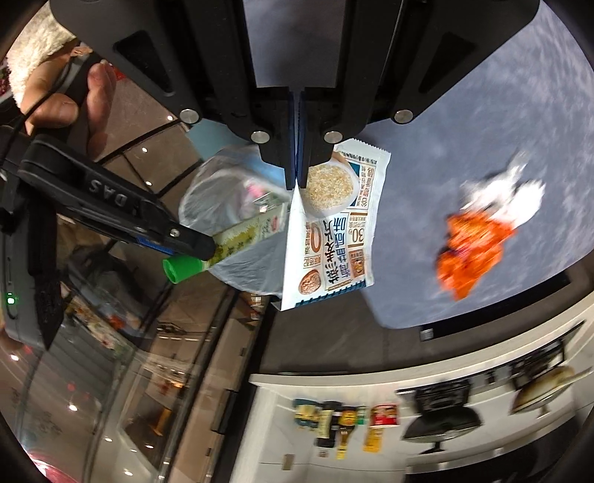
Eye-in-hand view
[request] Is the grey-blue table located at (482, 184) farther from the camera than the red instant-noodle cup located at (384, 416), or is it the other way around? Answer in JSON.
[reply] {"result": "red instant-noodle cup"}
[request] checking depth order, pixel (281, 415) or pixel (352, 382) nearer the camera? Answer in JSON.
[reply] {"result": "pixel (352, 382)"}
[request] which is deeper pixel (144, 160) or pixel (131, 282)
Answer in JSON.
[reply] {"result": "pixel (144, 160)"}
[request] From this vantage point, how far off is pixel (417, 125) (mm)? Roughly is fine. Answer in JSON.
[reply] {"result_mm": 186}
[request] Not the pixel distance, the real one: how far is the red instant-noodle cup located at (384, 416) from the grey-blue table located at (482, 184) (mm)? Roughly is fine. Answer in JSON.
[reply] {"result_mm": 961}
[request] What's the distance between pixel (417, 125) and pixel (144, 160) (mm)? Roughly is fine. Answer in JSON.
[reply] {"result_mm": 1519}
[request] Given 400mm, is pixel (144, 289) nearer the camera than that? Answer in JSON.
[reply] {"result": false}
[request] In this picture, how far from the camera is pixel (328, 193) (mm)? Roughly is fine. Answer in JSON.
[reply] {"result_mm": 142}
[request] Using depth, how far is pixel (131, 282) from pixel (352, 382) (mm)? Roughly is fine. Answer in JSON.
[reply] {"result_mm": 816}
